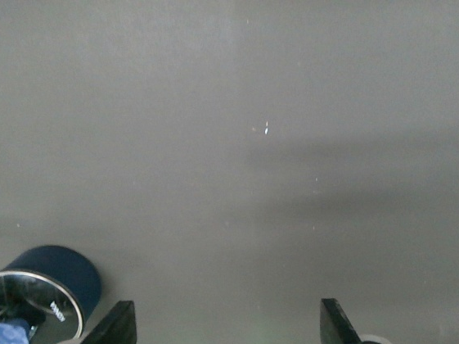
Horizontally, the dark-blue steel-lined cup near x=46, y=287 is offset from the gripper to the left.
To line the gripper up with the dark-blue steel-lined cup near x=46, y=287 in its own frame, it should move 0.30m left and 0.10m down.
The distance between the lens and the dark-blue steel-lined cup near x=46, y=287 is 0.48m.
